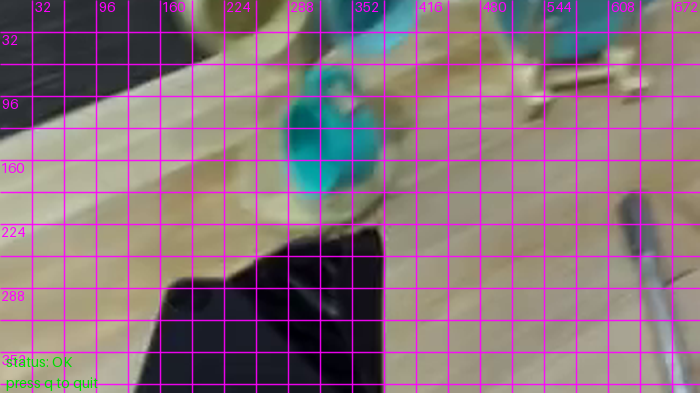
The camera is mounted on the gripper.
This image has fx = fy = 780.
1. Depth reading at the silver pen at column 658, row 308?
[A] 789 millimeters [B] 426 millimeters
B
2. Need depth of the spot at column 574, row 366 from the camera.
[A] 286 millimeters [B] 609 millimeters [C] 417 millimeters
C
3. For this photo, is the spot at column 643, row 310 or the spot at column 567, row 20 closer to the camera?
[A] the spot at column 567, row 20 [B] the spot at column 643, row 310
B
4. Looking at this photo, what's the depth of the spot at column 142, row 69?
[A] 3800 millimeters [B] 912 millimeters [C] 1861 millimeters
C
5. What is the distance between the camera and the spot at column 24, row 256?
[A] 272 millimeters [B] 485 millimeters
B
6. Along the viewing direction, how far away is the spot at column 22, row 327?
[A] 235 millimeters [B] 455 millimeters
B
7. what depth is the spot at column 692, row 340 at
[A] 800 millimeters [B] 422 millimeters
B
